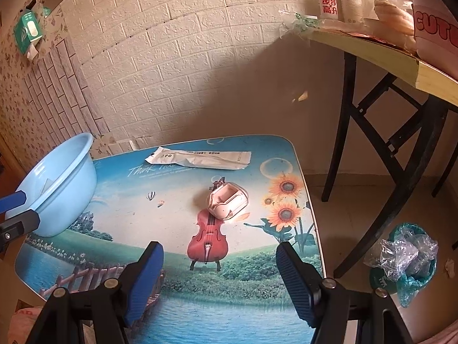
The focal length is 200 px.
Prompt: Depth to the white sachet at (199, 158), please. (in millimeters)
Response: 306mm.

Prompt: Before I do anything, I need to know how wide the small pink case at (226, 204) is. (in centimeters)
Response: 4.6cm.

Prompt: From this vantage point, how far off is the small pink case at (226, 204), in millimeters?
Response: 217mm.

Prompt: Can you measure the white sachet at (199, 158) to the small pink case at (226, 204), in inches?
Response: 4.7in.

